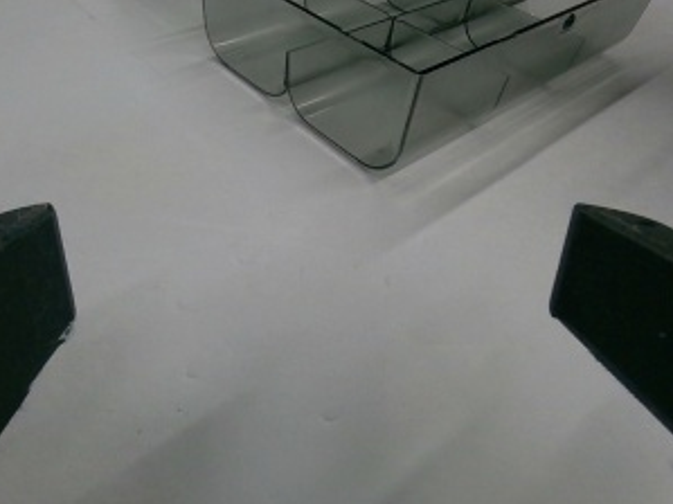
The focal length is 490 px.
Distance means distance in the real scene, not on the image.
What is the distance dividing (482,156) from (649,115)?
9.8 cm

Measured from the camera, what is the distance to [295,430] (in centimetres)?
11.9

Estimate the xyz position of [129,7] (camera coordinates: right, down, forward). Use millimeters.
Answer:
(-112, -132, 253)

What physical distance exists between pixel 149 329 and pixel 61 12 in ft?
0.678

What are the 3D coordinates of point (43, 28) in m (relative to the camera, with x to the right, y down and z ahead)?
(-0.146, -0.112, 0.230)

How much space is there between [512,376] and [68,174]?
158 millimetres

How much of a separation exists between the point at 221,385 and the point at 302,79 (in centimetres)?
12.2

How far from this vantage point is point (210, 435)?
115 mm

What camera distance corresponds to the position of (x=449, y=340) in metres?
0.143

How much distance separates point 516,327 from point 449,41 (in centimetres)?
16.9

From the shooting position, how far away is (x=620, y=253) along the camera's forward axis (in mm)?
66

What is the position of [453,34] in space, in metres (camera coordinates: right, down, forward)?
(0.059, -0.111, 0.257)

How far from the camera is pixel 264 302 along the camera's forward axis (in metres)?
0.142

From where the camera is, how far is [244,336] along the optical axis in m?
0.134

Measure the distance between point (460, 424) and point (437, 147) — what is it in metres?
0.116

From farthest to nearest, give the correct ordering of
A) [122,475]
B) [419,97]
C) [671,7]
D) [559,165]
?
[671,7]
[559,165]
[419,97]
[122,475]

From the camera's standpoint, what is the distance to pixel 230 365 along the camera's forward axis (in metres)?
0.127

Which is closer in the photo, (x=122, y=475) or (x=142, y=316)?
(x=122, y=475)

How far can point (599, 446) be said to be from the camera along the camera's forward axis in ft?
0.423

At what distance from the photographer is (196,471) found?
0.357ft

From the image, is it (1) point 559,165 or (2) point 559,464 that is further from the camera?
(1) point 559,165

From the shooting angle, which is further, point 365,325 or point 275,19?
point 275,19

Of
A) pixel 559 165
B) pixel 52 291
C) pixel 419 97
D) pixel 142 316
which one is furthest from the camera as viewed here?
pixel 559 165
